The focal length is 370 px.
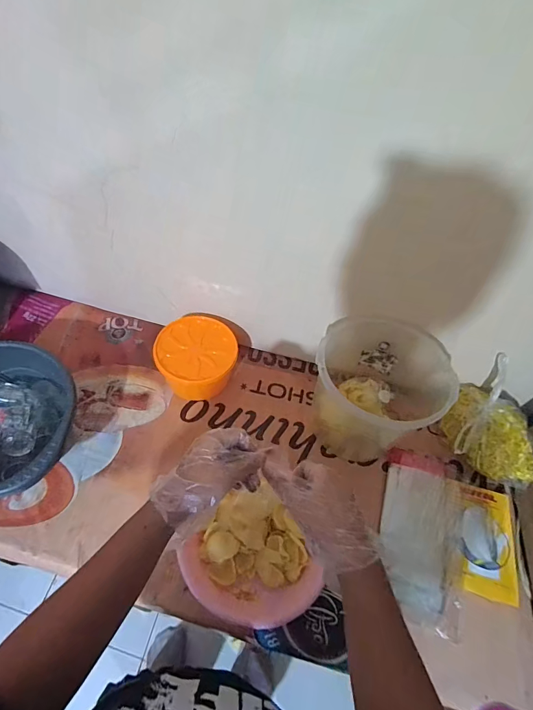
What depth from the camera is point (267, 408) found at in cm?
91.9

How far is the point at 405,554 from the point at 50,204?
1061 millimetres

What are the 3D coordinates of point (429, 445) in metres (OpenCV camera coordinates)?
(0.392, 0.228, 0.961)

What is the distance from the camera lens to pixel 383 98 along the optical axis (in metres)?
0.549

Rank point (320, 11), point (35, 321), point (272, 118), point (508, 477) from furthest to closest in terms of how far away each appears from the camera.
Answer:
point (35, 321)
point (508, 477)
point (272, 118)
point (320, 11)

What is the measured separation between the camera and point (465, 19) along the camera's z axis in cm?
49.2

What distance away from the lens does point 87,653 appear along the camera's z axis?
0.344 meters

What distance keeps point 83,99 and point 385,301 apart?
66.1 centimetres

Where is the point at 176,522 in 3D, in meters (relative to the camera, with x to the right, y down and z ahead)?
(-0.103, 0.190, 0.401)

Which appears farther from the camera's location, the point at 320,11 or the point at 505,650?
the point at 505,650

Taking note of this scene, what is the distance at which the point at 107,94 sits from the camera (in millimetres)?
593

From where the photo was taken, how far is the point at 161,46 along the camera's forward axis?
541 millimetres

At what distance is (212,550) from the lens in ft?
2.234

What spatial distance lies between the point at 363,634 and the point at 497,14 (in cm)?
70.9

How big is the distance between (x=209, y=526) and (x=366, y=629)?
0.388m

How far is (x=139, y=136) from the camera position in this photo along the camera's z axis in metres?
0.644

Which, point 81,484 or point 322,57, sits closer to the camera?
point 322,57

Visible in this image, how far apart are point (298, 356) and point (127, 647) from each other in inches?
43.12

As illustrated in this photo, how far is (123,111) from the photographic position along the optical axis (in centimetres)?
61.2

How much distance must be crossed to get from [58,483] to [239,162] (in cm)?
72.0

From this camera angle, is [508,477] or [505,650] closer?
[505,650]

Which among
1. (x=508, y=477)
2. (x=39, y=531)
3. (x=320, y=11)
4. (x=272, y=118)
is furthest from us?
(x=508, y=477)

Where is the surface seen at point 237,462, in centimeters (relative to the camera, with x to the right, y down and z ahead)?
(-4.0, 13.7, 46.3)
